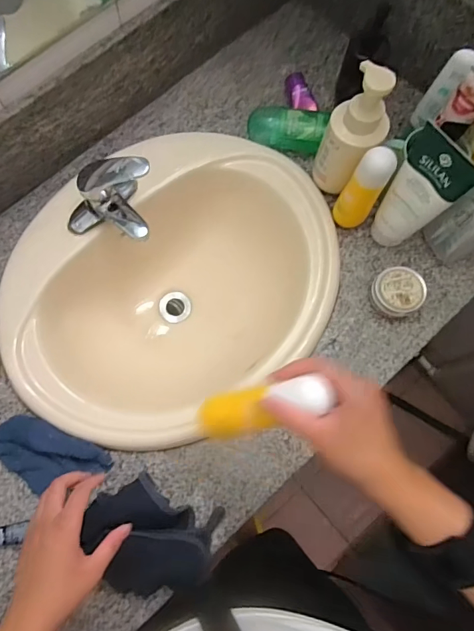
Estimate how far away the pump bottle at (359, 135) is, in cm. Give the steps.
Endpoints: (391, 70), (320, 189)
True size ~ 19.2 cm
Size in pixels = sqrt((391 - 320)**2 + (189 - 70)**2) = 139 px
Focal length ~ 440 px
Distance from the camera = focal length * true size / size in pixels = 440 * 19.2 / 139 = 60.8 cm
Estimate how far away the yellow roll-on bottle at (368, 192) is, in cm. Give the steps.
Endpoints: (389, 147), (341, 227)
True size ~ 13.0 cm
Size in pixels = sqrt((389 - 341)**2 + (227 - 147)**2) = 93 px
Distance from the camera = focal length * true size / size in pixels = 440 * 13.0 / 93 = 61.5 cm
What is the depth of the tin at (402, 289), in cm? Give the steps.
Endpoints: (370, 292), (427, 292)
True size ~ 8.2 cm
Size in pixels = 427 - 370 = 57 px
Distance from the camera = focal length * true size / size in pixels = 440 * 8.2 / 57 = 63.3 cm
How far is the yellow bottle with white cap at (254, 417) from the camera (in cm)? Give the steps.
Endpoints: (198, 421), (334, 391)
True size ~ 13.2 cm
Size in pixels = sqrt((334 - 198)**2 + (421 - 391)**2) = 139 px
Distance from the camera = focal length * true size / size in pixels = 440 * 13.2 / 139 = 41.8 cm
